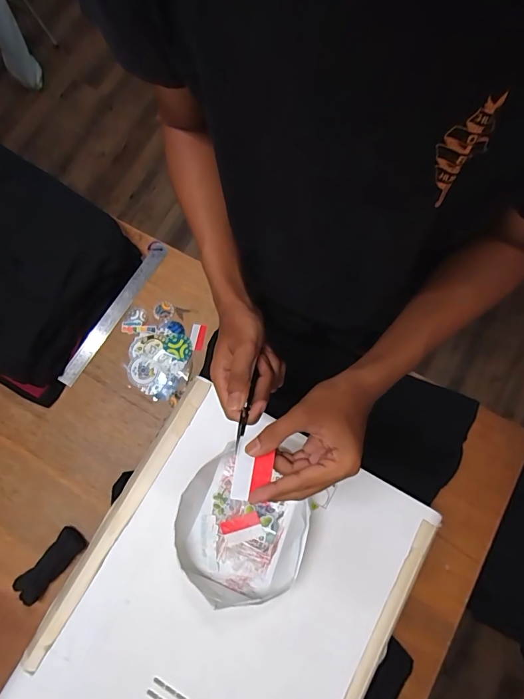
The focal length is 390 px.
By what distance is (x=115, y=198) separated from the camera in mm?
1706

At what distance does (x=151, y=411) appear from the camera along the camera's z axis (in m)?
0.737

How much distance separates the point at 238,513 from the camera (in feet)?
1.736

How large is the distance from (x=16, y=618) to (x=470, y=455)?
0.842m

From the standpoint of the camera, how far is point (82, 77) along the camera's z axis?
72.31 inches

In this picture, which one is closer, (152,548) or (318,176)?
(318,176)

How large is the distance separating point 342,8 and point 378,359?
357mm

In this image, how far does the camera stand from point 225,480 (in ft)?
1.780

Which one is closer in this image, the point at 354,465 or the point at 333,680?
the point at 354,465

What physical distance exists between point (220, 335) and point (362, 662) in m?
0.456

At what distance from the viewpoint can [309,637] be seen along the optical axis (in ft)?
1.689

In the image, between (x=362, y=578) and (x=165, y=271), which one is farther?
(x=165, y=271)

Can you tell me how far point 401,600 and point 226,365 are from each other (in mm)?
400

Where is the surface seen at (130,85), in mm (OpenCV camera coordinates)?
(-609, -1217, 1814)

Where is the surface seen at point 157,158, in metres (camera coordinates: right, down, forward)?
(-0.463, -0.845, 1.738)

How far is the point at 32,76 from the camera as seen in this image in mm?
1803

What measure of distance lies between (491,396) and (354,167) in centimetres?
137.4

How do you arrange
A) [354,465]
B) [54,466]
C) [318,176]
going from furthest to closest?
[54,466] > [318,176] > [354,465]

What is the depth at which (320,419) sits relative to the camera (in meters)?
0.361

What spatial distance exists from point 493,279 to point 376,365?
146mm

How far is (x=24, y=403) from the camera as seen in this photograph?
0.739 meters

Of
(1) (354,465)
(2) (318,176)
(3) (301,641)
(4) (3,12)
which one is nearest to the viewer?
(1) (354,465)

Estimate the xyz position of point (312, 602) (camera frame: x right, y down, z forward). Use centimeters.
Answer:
(6.8, 33.8, 52.7)
